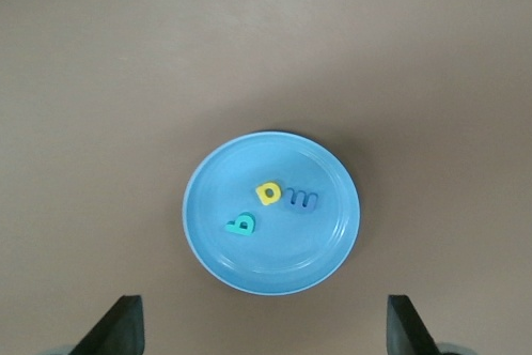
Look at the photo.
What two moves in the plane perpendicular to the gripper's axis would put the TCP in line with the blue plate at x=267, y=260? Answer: Left 2.0 centimetres; down 10.1 centimetres
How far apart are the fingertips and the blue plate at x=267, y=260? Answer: Approx. 33.9 centimetres
